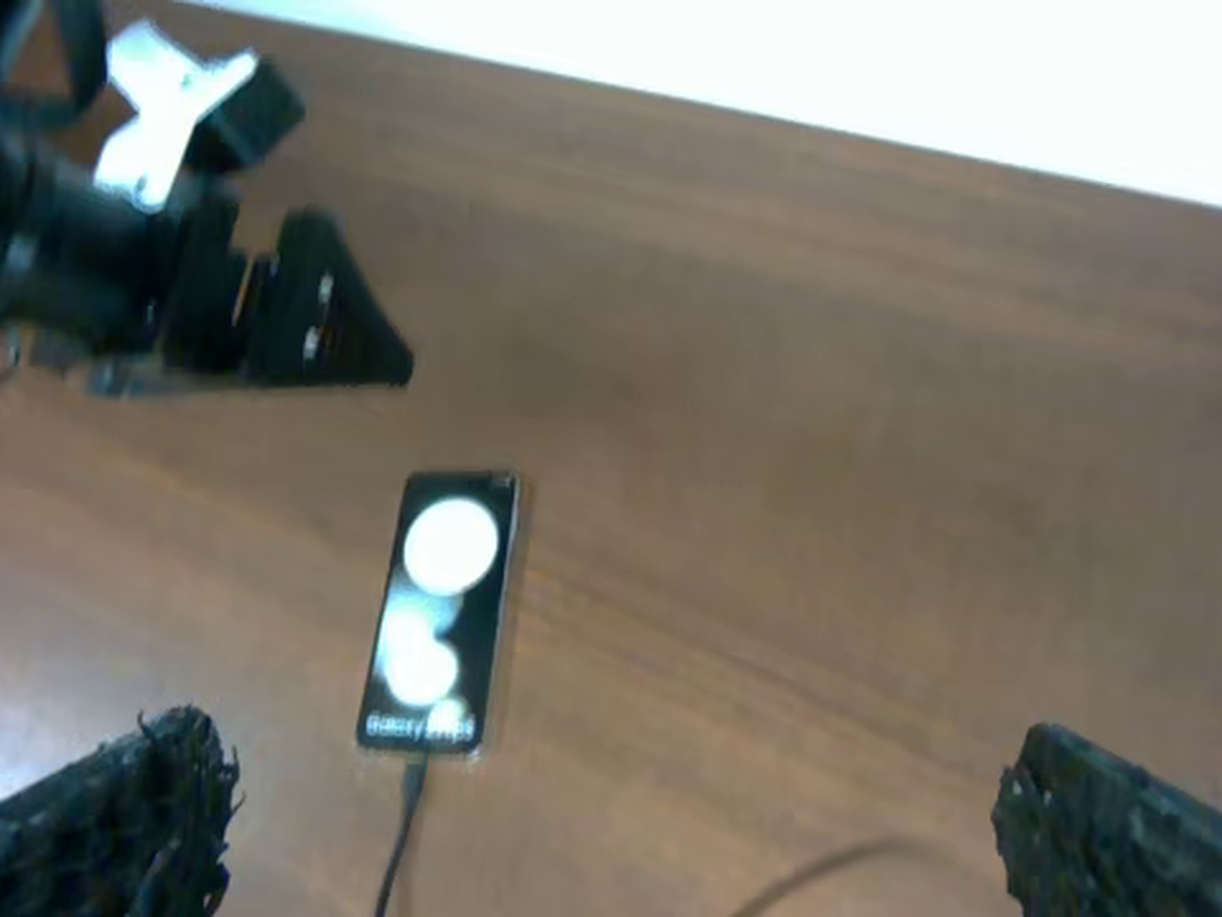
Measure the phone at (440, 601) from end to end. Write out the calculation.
True size ≈ 16.6 cm
Edge pixels: (418, 752), (459, 472)
Size in the image = √((459 - 418)² + (752 - 472)²) = 283 px
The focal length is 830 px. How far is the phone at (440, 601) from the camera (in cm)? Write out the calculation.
Distance = focal length × true size / size in the image = 830 × 16.6 / 283 = 48.7 cm
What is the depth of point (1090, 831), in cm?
7.9
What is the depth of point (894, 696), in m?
0.423
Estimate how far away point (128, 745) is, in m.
0.081
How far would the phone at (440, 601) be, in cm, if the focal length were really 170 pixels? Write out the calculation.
Distance = focal length × true size / size in the image = 170 × 16.6 / 283 = 10.0 cm
